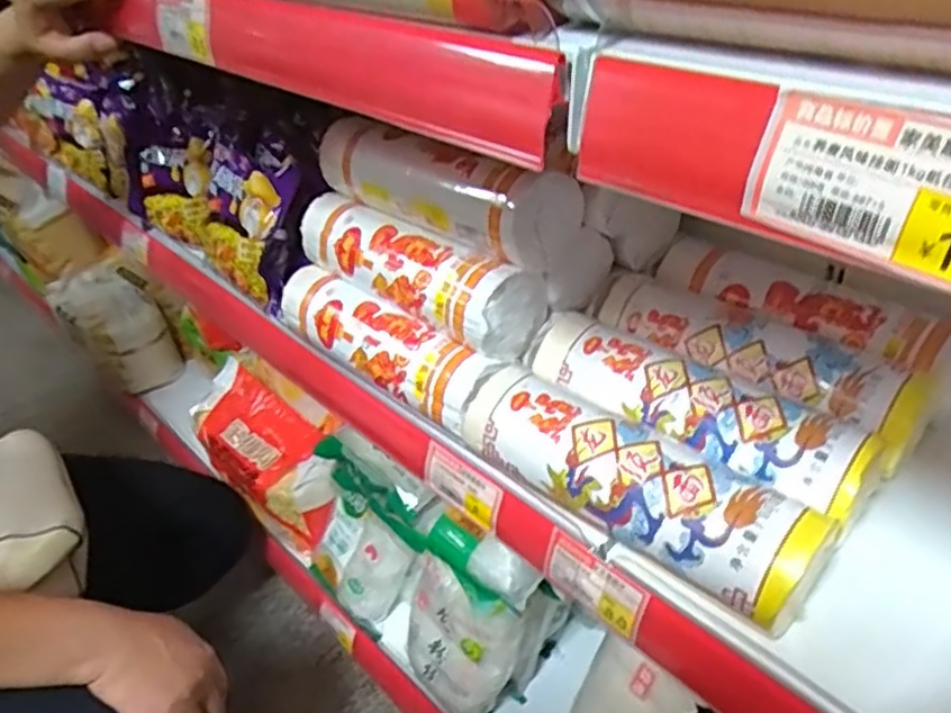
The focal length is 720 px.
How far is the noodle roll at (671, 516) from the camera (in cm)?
43.2
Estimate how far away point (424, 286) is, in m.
0.524
